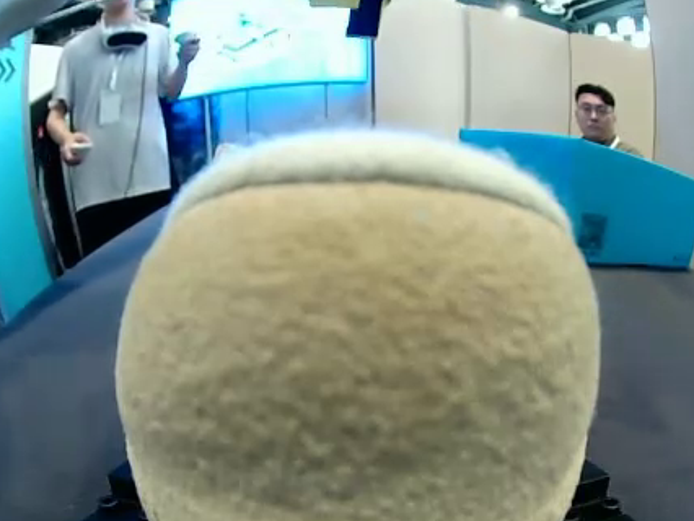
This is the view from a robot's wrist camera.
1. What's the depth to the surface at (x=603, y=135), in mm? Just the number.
1123
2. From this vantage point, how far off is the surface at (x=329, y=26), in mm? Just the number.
1529
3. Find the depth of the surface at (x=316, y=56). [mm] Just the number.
1595
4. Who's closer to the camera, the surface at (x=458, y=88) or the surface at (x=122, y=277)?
surface at (x=122, y=277)
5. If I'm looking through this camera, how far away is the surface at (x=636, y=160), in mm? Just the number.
280
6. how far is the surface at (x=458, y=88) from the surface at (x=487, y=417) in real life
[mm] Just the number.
2309
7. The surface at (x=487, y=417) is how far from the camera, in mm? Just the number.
37
